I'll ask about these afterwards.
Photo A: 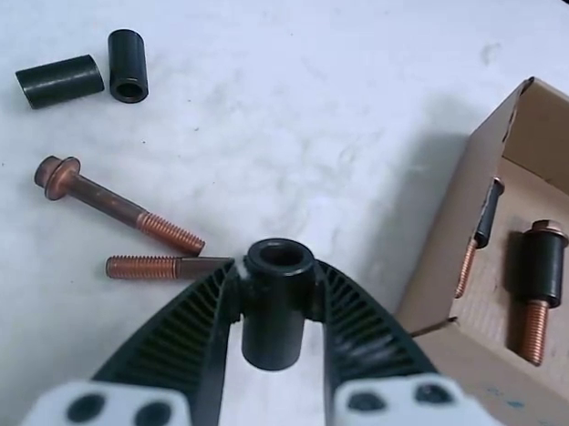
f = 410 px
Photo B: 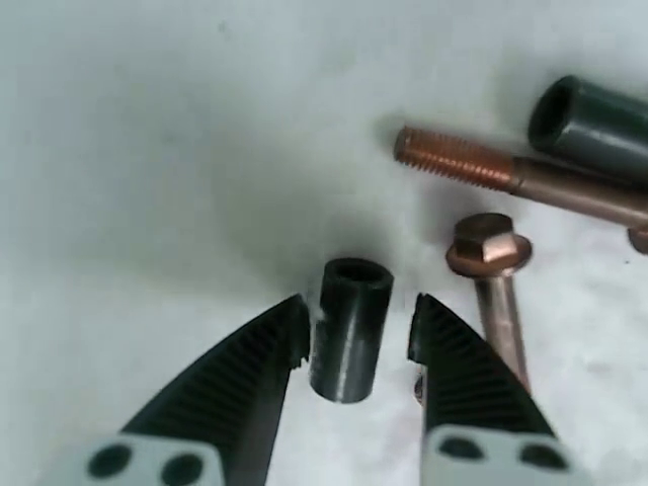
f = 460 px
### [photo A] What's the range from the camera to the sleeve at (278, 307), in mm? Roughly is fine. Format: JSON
{"result_mm": 118}

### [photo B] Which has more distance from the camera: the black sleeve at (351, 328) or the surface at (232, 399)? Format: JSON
{"result": "black sleeve at (351, 328)"}

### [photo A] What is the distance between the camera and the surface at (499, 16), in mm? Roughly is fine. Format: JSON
{"result_mm": 312}

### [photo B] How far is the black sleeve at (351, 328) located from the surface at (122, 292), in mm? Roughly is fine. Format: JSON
{"result_mm": 63}

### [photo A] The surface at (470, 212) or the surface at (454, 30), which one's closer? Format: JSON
{"result": "surface at (470, 212)"}

